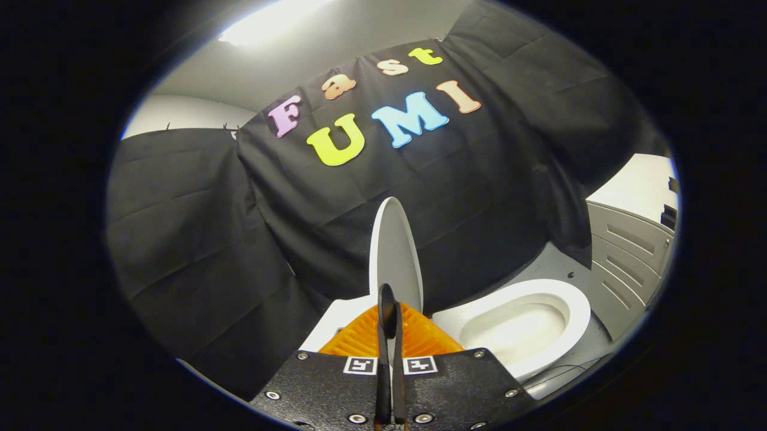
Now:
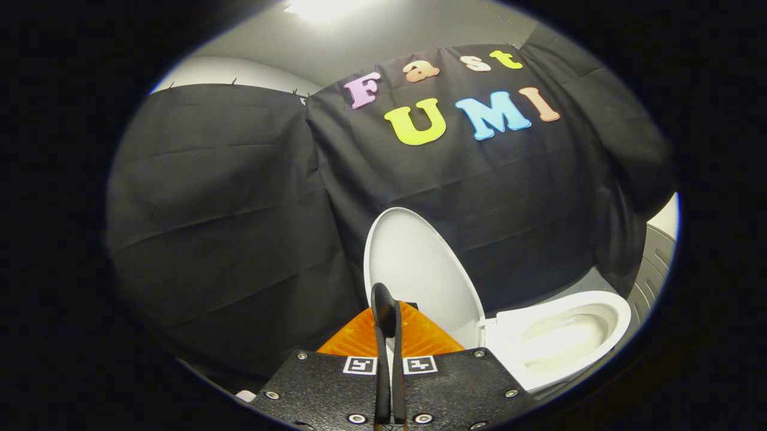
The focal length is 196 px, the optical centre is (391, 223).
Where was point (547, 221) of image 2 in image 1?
[483, 212]
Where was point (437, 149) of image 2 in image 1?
[359, 165]
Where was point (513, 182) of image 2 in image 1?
[437, 182]
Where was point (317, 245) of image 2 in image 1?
[271, 274]
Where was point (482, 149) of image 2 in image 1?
[401, 156]
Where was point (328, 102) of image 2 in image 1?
[256, 133]
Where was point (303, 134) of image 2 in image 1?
[237, 172]
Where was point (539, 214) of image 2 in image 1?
[472, 207]
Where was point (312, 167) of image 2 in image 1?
[250, 204]
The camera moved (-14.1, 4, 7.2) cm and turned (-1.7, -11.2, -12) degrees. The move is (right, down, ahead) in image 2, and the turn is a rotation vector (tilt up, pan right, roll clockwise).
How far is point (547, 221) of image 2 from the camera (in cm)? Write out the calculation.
Match in image 1: (483, 212)
Lens distortion: too large to triangulate
Depth by eye ≈ 81.3 cm
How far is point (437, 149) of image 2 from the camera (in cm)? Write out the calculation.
Match in image 1: (359, 165)
Lens distortion: too large to triangulate
Depth by eye ≈ 88.8 cm
